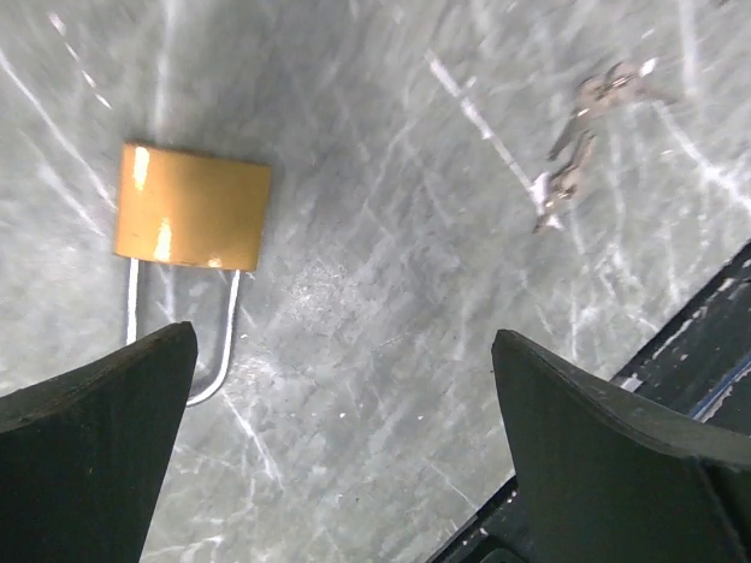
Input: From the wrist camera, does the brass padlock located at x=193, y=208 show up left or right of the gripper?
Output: left
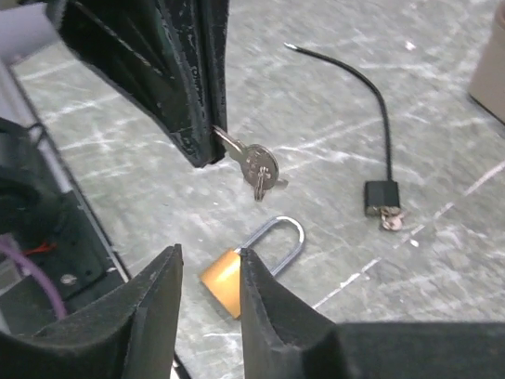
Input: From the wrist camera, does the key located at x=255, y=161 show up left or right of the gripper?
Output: right
